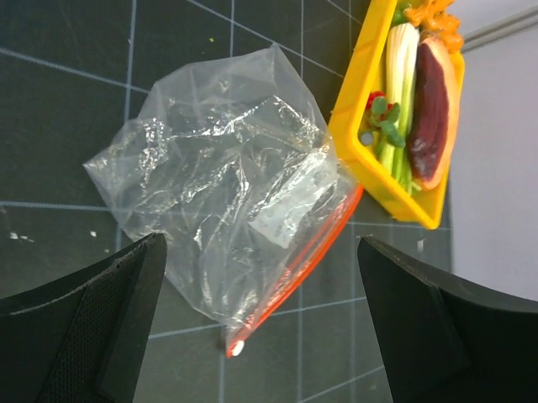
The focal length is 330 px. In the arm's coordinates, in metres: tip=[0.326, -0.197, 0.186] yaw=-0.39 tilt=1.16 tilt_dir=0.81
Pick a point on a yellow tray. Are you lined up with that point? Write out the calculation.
Yellow tray: pixel (365, 75)
Spot straight below the gripper: (132, 247)
Gap right in the picture ≈ 0.259 m
Gap up in the picture ≈ 0.222 m
Picture right, in the arm's axes = (cos(yaw), sin(yaw)) = (cos(-0.39), sin(-0.39)) = (0.925, -0.380)
Picture up, in the arm's axes = (-sin(yaw), cos(yaw)) = (0.380, 0.925)
Move = gap right × picture right + gap up × picture up = 0.259 × (0.925, -0.380) + 0.222 × (0.380, 0.925) = (0.324, 0.107) m
Target = tip + move = (0.326, -0.197) + (0.324, 0.107) = (0.650, -0.090) m
Length of the move = √(0.324² + 0.107²) = 0.341 m
Lined up (within 0.02 m)? 0.341 ≥ 0.02, so no
